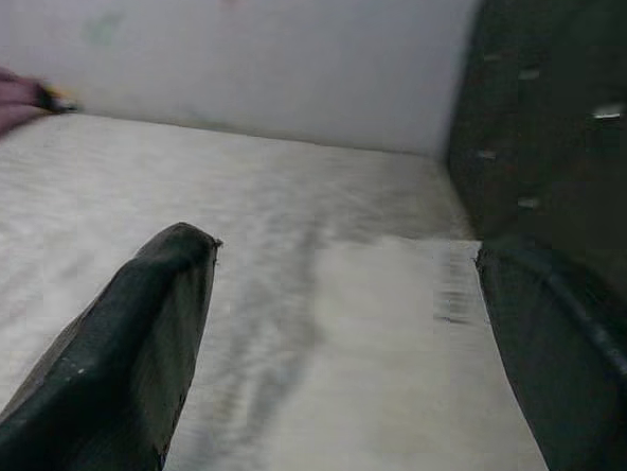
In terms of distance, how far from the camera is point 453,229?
983 mm

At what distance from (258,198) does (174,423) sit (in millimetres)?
977

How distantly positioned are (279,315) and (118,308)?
64.3cm

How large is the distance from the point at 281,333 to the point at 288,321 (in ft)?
0.096

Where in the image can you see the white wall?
(262, 52)

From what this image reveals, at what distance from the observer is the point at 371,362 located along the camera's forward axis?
41.6cm

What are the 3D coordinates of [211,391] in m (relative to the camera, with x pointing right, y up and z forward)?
(-0.132, -0.202, 0.560)

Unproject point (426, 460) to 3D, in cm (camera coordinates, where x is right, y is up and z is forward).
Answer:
(8.3, -16.5, 31.8)

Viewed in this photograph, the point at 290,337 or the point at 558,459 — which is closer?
the point at 558,459

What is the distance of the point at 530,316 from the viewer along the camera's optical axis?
8.1 cm

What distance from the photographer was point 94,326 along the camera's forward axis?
0.062 metres

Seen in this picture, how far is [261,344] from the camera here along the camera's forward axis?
0.639 meters

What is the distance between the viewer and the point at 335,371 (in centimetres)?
42.4

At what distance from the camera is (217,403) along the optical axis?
54.7cm

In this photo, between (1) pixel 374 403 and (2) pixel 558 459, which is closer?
(2) pixel 558 459

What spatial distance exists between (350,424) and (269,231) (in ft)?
1.923

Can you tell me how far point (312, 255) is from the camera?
85.2 centimetres

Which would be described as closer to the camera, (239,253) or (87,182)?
(239,253)
